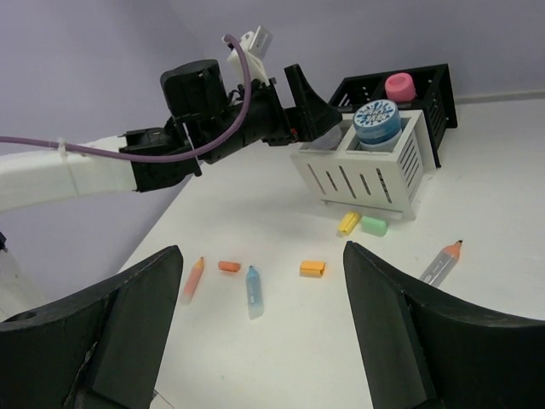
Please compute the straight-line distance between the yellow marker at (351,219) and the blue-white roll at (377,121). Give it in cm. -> 17.7 centimeters
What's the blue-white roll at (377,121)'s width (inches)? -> 2.4 inches
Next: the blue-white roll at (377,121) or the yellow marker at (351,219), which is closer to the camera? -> the blue-white roll
